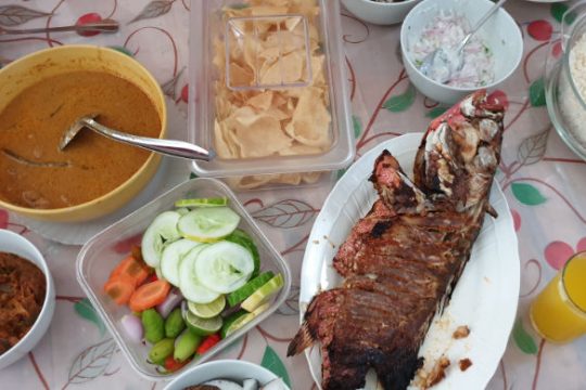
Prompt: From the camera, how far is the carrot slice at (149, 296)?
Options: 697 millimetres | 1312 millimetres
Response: 697 millimetres

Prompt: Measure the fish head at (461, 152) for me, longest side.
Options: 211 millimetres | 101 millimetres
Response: 101 millimetres

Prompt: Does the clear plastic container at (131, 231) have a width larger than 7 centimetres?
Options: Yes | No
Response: Yes

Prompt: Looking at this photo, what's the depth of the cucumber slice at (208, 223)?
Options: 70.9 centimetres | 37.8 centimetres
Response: 70.9 centimetres

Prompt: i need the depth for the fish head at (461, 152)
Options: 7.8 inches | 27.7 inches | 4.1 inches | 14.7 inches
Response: 27.7 inches

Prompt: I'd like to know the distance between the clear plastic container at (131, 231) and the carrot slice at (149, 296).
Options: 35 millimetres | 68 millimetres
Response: 68 millimetres

